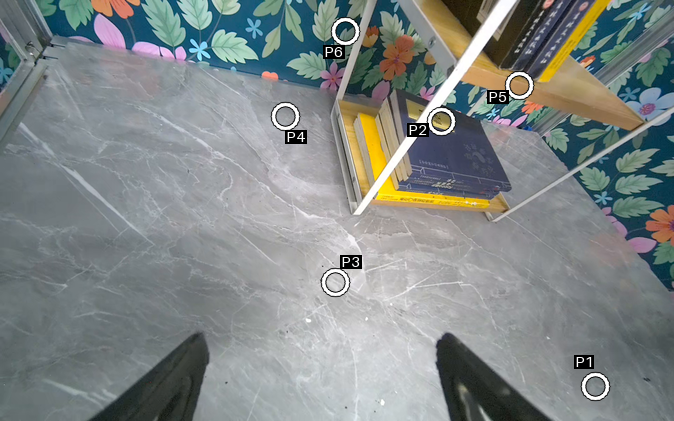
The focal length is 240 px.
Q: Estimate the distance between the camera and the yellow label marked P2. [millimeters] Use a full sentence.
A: The range from the camera to the yellow label marked P2 is 365 millimeters.
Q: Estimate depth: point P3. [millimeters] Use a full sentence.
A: The distance between the lens and point P3 is 282 millimeters.
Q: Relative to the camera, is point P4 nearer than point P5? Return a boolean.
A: False
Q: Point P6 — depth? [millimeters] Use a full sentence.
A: Point P6 appears at a camera distance of 429 millimeters.
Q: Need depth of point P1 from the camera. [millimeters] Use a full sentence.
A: Point P1 has a depth from the camera of 325 millimeters.
